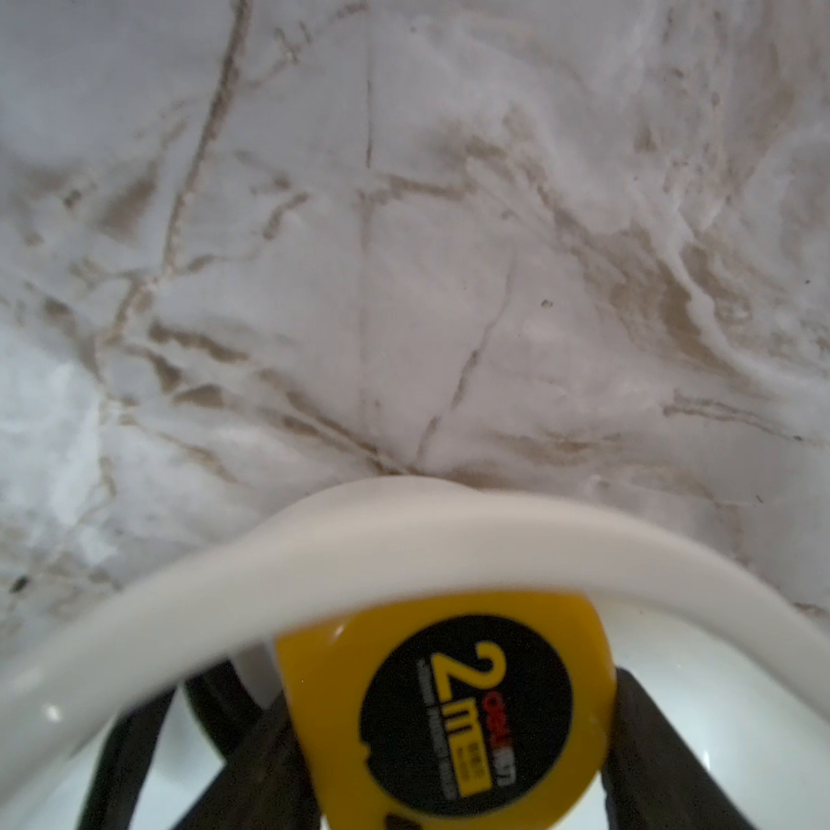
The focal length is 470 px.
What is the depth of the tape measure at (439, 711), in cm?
7.7
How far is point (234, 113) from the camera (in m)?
0.08
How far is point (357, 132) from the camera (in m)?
0.09
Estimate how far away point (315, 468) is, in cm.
9.3
